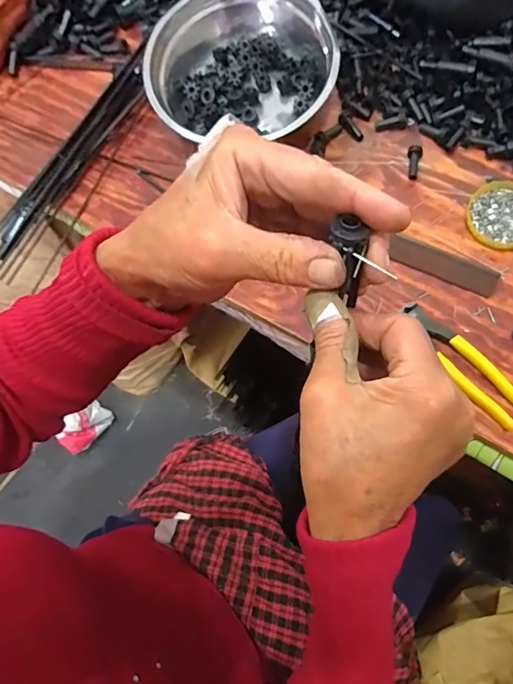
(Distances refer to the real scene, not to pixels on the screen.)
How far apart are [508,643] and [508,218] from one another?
1.808 ft

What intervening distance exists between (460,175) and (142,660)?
0.587 meters

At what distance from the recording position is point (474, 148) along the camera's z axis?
0.562 meters

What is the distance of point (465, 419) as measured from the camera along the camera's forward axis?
195mm

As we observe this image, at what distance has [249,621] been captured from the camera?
420mm

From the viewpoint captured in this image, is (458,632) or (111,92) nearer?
(458,632)

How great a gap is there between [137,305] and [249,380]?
1018mm

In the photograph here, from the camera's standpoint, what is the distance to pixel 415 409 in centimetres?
18.7

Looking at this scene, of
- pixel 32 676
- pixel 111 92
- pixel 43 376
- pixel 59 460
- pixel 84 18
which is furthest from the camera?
pixel 59 460

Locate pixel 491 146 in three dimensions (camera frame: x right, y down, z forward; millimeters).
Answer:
(288, -229, 553)

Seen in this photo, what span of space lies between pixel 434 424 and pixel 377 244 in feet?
0.299

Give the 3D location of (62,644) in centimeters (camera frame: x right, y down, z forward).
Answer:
(-9.9, 15.7, 22.6)

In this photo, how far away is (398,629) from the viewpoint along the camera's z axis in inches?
18.99

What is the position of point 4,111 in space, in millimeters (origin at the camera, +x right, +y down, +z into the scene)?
(-318, -288, 743)

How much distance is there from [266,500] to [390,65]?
58.3 cm

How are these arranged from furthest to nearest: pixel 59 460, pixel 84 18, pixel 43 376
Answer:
pixel 59 460
pixel 84 18
pixel 43 376

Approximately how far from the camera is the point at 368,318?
9.06 inches

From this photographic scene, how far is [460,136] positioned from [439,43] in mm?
147

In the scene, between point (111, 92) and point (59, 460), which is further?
point (59, 460)

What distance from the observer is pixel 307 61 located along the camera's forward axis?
64.1 cm

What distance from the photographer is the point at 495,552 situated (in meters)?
0.955

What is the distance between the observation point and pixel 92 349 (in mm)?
330

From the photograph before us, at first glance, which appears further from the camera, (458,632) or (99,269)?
(458,632)
